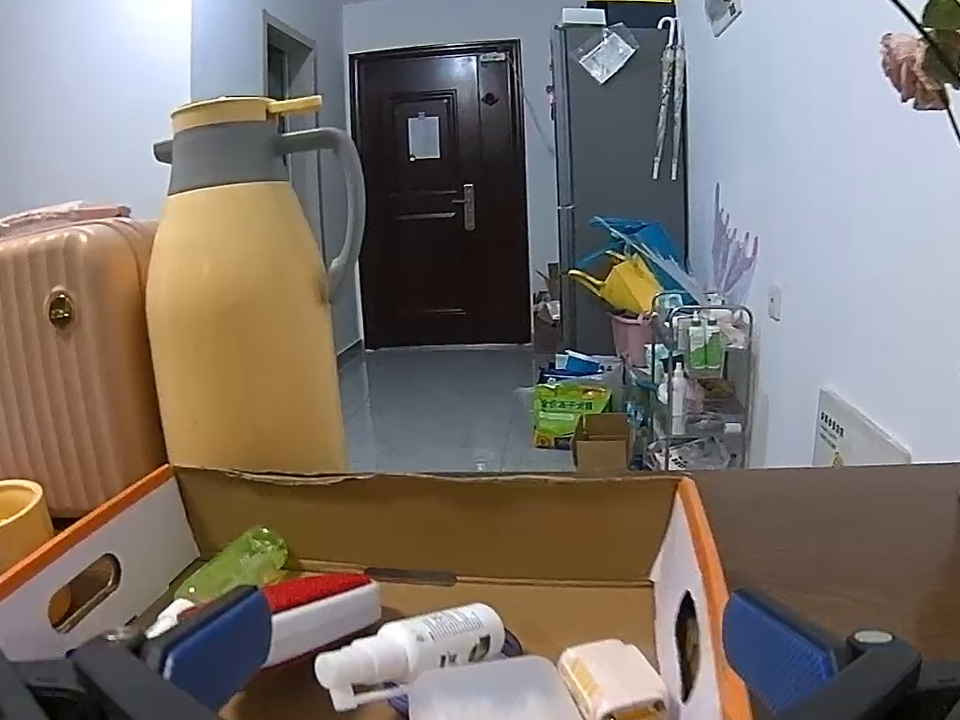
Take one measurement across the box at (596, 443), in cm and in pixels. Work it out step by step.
Real size ≈ 18.3 cm
Opposite edges: (571, 443), (630, 443)
Size in pixels = 630 - 571 = 59 px
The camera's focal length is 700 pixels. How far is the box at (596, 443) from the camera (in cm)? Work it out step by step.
Depth = focal length * real size / size in pixels = 700 * 18.3 / 59 = 217.1 cm
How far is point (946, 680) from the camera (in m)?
0.075
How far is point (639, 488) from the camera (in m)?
0.378
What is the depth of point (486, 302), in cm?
457.5
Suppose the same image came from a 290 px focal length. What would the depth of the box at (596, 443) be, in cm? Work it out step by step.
Depth = focal length * real size / size in pixels = 290 * 18.3 / 59 = 89.9 cm
